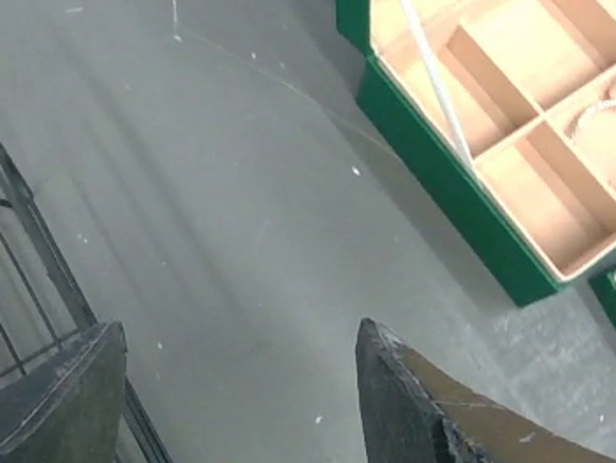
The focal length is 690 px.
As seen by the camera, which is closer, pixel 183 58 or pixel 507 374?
pixel 507 374

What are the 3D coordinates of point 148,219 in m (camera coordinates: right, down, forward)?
(-0.104, -0.008, 0.441)

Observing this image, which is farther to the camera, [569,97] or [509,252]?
[569,97]

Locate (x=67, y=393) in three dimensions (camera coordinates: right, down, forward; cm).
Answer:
(-3.6, 2.4, 9.9)

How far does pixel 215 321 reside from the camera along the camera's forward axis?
16.81 inches

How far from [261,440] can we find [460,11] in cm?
28.7

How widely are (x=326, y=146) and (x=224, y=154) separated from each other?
6.8 cm

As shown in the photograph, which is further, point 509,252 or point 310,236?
point 310,236

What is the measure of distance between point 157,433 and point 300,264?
0.446 ft

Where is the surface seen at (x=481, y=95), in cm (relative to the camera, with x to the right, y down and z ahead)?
(11.3, -8.9, 47.0)

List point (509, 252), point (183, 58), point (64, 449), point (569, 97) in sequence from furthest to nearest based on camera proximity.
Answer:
point (183, 58)
point (569, 97)
point (509, 252)
point (64, 449)

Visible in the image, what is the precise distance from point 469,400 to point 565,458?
23 millimetres

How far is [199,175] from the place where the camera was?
0.451 meters

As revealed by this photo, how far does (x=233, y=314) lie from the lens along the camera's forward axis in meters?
0.429

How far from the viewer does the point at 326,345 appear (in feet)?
1.405

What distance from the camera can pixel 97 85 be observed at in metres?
0.463

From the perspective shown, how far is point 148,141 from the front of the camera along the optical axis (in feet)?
1.491

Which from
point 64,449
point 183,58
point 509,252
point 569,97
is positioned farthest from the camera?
point 183,58

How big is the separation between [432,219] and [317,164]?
0.268 feet

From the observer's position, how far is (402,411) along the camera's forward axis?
0.348ft

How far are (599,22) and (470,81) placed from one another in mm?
89

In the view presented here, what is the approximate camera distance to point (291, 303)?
1.421 ft

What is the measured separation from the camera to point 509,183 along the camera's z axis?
45.6cm
